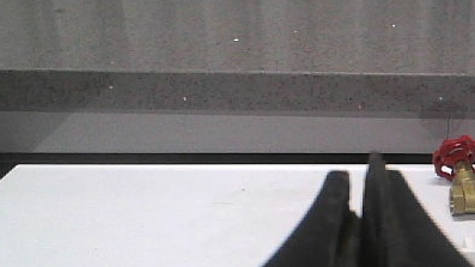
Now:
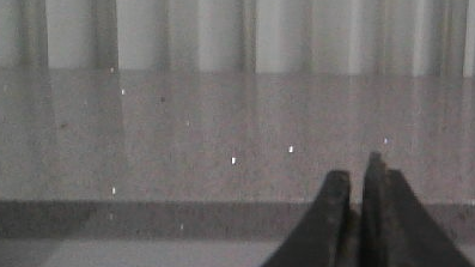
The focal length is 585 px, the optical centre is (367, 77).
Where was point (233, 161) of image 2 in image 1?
[236, 40]
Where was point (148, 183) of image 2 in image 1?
[148, 57]
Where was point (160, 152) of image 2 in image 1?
[160, 32]
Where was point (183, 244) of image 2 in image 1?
[187, 117]
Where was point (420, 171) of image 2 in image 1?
[430, 49]
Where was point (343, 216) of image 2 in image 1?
on the gripper
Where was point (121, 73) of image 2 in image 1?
out of view
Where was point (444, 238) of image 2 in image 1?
on the gripper
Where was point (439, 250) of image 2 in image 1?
on the gripper
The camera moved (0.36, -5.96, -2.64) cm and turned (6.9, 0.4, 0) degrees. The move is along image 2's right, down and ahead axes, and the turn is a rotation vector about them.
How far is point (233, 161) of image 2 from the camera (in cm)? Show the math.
Match in image 1: (236, 40)
Lens distortion: small
Without the rotation = (236, 40) rotated by (-6.9, -0.4, 0) degrees = (232, 111)
Shift in y = 111 − 161 = -50 px
Pixels from centre = 111 − 77 = 34 px
Depth = (focal length × move down − pixels from centre × move ahead) ÷ shift = (585 × (-5.96) − 34 × (-2.64)) ÷ (-50) = (-3486.6 − (-89.76)) ÷ (-50) = -3396.84 ÷ (-50) = 67.9 cm
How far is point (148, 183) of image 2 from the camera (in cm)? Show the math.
Match in image 1: (148, 57)
Lens distortion: small
Without the rotation = (148, 57) rotated by (-6.9, -0.4, 0) degrees = (143, 128)
Shift in y = 128 − 183 = -55 px
Pixels from centre = 128 − 77 = 51 px
Depth = (focal length × move down − pixels from centre × move ahead) ÷ shift = (585 × (-5.96) − 51 × (-2.64)) ÷ (-55) = (-3486.6 − (-134.64)) ÷ (-55) = -3351.96 ÷ (-55) = 60.9 cm
